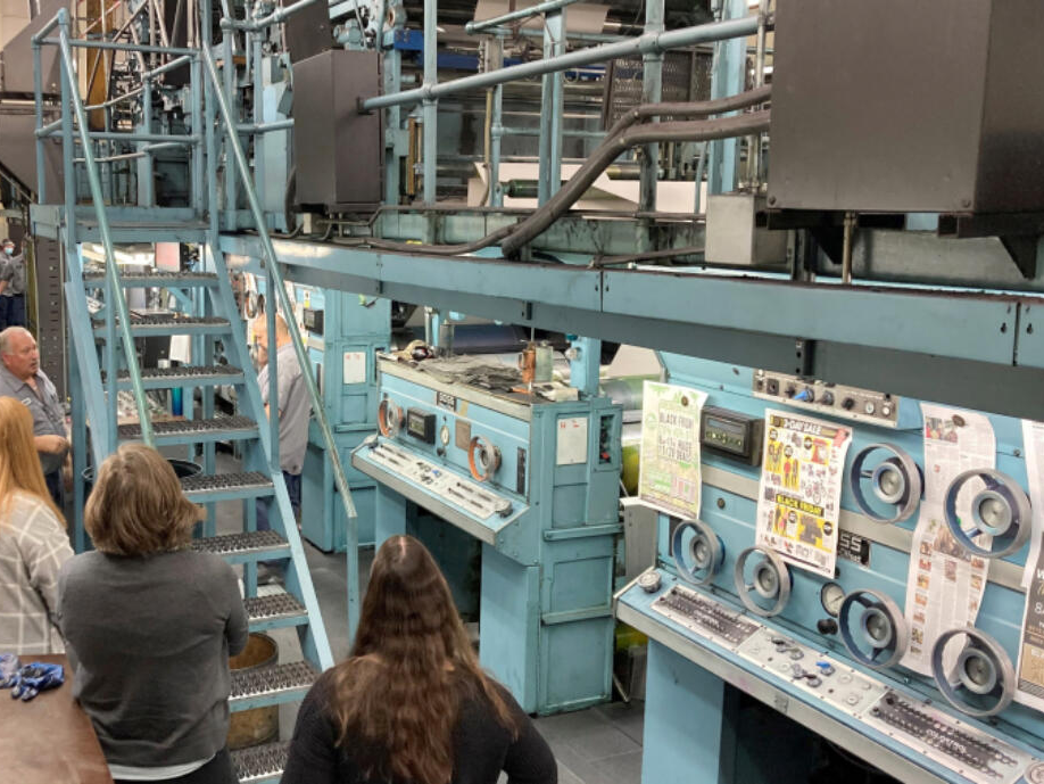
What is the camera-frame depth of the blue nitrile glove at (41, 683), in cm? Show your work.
Opposite edges: (11, 693), (64, 668)
True span parallel to the image plane ≈ 17.4 cm
Span in the image = sqrt((64 - 11)^2 + (693 - 668)^2) = 59 px
Focal length ≈ 1070 px
Distance = focal length * true span / span in the image = 1070 * 17.4 / 59 = 315.6 cm
